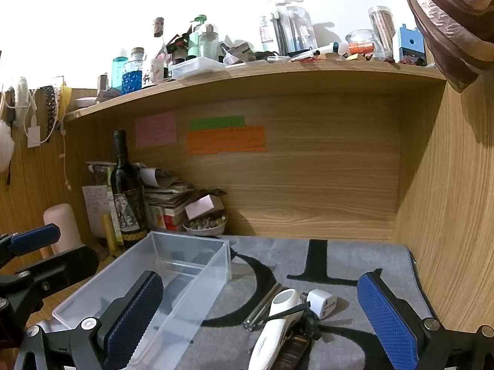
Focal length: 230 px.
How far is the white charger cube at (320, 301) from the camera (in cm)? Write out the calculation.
Physical size ~ 3.6 cm
Edges: (311, 311), (330, 292)
Size in pixels = sqrt((330 - 311)**2 + (311 - 292)**2) = 27 px
Distance = focal length * physical size / size in pixels = 230 * 3.6 / 27 = 30.7 cm
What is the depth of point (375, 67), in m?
0.243
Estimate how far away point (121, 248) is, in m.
0.522
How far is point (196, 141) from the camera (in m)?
0.570
